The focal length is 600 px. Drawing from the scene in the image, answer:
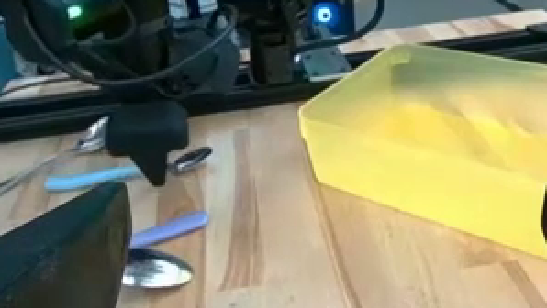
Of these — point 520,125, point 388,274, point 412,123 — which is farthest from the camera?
point 412,123

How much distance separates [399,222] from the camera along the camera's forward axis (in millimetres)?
470

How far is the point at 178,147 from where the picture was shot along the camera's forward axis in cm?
47.1

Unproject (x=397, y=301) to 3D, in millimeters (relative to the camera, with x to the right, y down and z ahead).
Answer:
(82, 97, 401)

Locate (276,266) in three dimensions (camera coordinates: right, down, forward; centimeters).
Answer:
(0.3, 8.1, 44.4)

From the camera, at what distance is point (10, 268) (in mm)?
75

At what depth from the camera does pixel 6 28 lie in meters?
0.423

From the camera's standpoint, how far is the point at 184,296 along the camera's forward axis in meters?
0.429

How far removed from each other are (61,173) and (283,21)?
0.270 meters

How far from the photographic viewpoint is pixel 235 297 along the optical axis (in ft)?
1.388

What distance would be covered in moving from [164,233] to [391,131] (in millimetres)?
247

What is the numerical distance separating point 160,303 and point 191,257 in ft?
0.161

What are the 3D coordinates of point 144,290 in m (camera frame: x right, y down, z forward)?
(-0.092, 0.097, 0.439)

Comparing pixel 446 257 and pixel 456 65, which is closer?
pixel 446 257

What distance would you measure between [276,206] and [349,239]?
0.077m

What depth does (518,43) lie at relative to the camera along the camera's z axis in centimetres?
71.0

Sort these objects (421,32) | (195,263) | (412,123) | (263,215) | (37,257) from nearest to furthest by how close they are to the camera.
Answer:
(37,257), (195,263), (263,215), (412,123), (421,32)

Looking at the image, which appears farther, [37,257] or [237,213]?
[237,213]

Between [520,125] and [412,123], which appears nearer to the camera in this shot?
[520,125]

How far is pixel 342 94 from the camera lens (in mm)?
547

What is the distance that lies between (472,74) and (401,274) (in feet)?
0.825

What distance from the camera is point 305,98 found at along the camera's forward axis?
678 millimetres

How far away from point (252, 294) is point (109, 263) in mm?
334
